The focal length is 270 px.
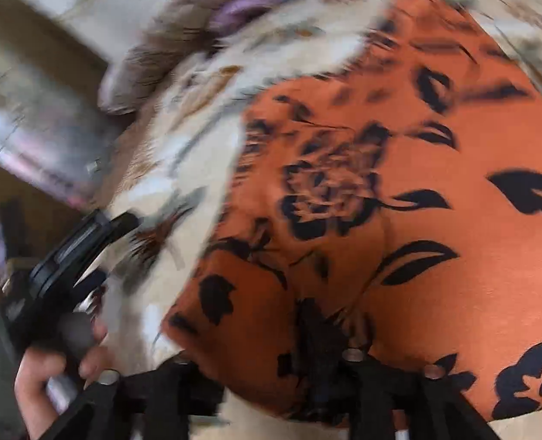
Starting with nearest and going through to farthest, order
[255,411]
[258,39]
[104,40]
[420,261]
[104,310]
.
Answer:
[420,261] < [255,411] < [104,310] < [258,39] < [104,40]

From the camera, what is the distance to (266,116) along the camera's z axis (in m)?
0.180

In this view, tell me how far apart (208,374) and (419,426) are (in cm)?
7.1

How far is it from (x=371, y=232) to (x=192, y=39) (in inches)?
22.80

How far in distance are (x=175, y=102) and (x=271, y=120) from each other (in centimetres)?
39.9

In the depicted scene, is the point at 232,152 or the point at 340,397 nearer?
the point at 340,397

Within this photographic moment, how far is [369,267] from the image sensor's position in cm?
10.0

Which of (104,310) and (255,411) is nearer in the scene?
(255,411)

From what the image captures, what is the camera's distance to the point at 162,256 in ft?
0.773

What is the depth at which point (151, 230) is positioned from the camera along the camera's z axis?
0.888 ft

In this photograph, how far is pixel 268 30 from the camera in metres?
0.412

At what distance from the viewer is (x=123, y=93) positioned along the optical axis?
552 millimetres

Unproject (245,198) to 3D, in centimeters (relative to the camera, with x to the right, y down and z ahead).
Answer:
(-1.3, -1.1, 14.0)

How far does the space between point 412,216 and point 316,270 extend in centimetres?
4.7

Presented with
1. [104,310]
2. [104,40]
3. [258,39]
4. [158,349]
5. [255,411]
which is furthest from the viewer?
[104,40]

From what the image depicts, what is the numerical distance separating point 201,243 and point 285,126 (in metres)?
0.117

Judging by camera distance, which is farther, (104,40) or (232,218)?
(104,40)

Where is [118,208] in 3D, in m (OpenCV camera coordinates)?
(-0.247, -0.022, 0.379)

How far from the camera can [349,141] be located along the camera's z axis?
0.443 feet

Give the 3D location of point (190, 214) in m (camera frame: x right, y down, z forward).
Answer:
(-0.077, -0.006, 0.246)

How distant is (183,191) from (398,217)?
0.766ft

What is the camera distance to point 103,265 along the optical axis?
0.994ft

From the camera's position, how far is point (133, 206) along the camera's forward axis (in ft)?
1.130
